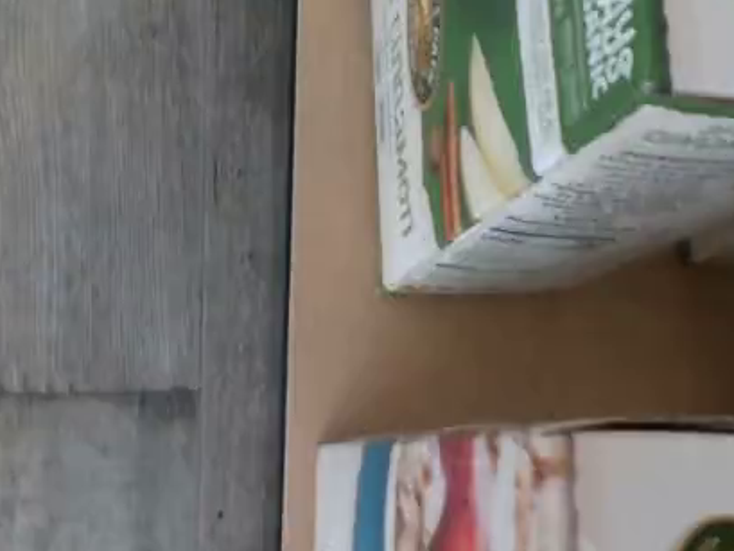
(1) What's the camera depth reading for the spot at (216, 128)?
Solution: 44.3 cm
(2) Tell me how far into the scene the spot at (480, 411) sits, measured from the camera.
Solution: 35.5 cm
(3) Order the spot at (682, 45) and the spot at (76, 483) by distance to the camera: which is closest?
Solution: The spot at (682, 45)
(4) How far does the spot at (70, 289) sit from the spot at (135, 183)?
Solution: 4.8 cm
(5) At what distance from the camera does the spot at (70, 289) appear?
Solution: 42.2 cm
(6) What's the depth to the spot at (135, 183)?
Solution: 43.4 cm
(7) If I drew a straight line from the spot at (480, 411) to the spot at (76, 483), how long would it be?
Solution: 15.7 cm
